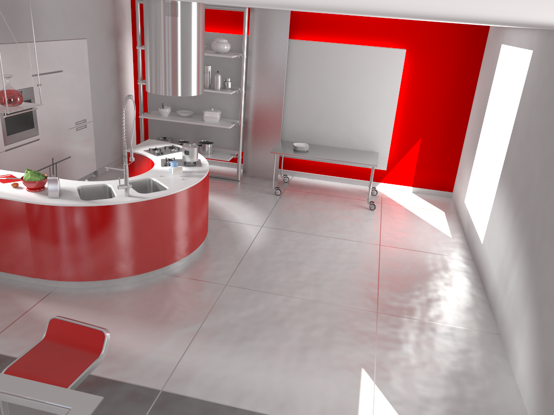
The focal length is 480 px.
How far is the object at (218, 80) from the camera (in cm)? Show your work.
Opposite edges: (217, 70), (217, 90)
Physical size ≈ 29.3 cm
Apparent size = 90 - 70 = 20 px
Distance from the camera = focal length · physical size / apparent size = 480 · 29.3 / 20 = 703.2 cm
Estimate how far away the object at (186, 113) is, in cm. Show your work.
Opposite edges: (176, 112), (193, 113)
Physical size ≈ 26.7 cm
Apparent size = √((193 - 176)² + (113 - 112)²) = 17 px
Distance from the camera = focal length · physical size / apparent size = 480 · 26.7 / 17 = 753.9 cm
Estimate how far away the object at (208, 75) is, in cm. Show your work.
Opposite edges: (207, 65), (207, 88)
Physical size ≈ 34.7 cm
Apparent size = 88 - 65 = 23 px
Distance from the camera = focal length · physical size / apparent size = 480 · 34.7 / 23 = 724.2 cm
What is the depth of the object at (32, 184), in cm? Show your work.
Opposite edges: (21, 180), (47, 181)
Physical size ≈ 23.7 cm
Apparent size = √((47 - 21)² + (181 - 180)²) = 26 px
Distance from the camera = focal length · physical size / apparent size = 480 · 23.7 / 26 = 437.5 cm
